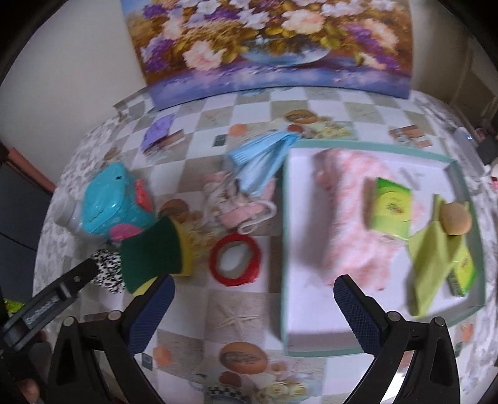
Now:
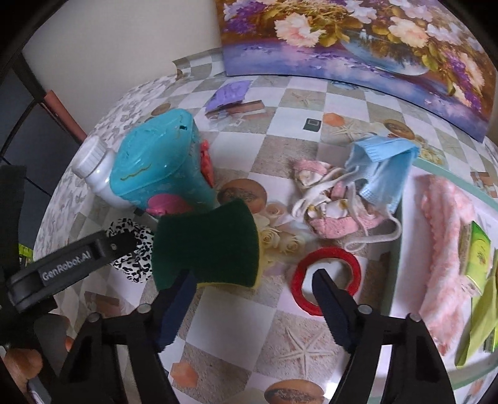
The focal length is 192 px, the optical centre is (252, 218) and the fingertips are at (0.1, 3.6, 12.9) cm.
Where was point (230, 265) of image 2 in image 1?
[165, 262]
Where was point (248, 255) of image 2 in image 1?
[175, 254]
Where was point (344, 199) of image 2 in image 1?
[232, 196]
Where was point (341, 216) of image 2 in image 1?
[231, 209]
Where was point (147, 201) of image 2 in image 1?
[109, 232]
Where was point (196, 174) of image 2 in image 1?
[133, 207]
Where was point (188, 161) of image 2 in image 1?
[125, 200]
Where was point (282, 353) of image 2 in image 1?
[220, 321]
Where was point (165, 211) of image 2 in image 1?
[124, 236]
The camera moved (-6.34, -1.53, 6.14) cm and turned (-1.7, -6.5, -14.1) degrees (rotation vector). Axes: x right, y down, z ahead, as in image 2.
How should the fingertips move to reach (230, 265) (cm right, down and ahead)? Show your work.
Same point in image 1: (165, 262)
Lens distortion: too large to triangulate
Estimated depth: about 13.8 cm
Right of the camera = (x - centre x) * depth / focal length = (230 - 252) * 13.8 / 192 = -1.6 cm
Down from the camera = (y - centre y) * depth / focal length = (265 - 218) * 13.8 / 192 = 3.4 cm
Offset = (right, down, depth) - fingertips = (-1.6, 3.4, 13.8) - (0.1, 3.6, 12.9) = (-1.7, -0.2, 0.9) cm
If I closed now, would that point be between the fingertips? maybe
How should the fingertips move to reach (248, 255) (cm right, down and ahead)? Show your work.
Same point in image 1: (175, 254)
Lens distortion: too large to triangulate
Estimated depth: about 13.9 cm
Right of the camera = (x - centre x) * depth / focal length = (248 - 252) * 13.9 / 192 = -0.3 cm
Down from the camera = (y - centre y) * depth / focal length = (255 - 218) * 13.9 / 192 = 2.7 cm
Offset = (right, down, depth) - fingertips = (-0.3, 2.7, 13.9) - (0.1, 3.6, 12.9) = (-0.4, -0.9, 1.0) cm
If I closed now, would that point be between the fingertips? maybe
